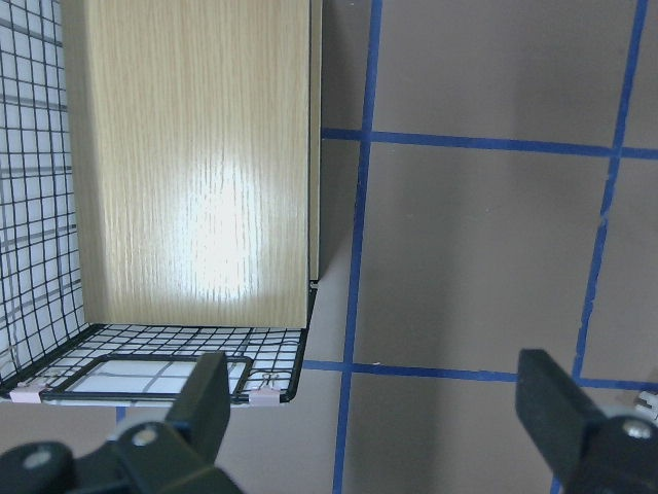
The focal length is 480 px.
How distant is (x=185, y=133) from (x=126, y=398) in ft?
0.700

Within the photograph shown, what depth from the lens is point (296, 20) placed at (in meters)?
0.397

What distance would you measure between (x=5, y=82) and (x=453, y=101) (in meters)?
0.380

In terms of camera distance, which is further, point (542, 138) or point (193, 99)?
point (542, 138)

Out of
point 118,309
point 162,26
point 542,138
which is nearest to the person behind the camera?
point 162,26

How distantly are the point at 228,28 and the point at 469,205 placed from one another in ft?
0.888

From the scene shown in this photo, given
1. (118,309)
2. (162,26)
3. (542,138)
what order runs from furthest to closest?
(542,138) > (118,309) > (162,26)

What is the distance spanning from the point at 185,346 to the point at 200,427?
0.319m

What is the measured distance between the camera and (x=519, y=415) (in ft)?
0.453

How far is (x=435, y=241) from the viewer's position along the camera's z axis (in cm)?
47.3

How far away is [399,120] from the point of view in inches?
18.10

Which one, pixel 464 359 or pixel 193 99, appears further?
pixel 464 359

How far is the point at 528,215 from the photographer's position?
469 millimetres

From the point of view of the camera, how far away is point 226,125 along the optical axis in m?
0.400

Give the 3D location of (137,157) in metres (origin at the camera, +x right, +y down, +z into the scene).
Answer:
(-0.165, -0.077, 0.404)

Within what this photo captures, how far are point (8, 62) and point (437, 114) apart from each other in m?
0.364

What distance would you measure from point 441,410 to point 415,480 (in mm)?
81

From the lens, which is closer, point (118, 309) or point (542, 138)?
point (118, 309)

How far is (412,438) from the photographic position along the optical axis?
19.53 inches

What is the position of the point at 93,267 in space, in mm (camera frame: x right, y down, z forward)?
(-210, 16, 420)

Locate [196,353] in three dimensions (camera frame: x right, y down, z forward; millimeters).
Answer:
(-112, 87, 395)

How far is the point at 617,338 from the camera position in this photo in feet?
1.580

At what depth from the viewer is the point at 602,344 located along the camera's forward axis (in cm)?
48.3
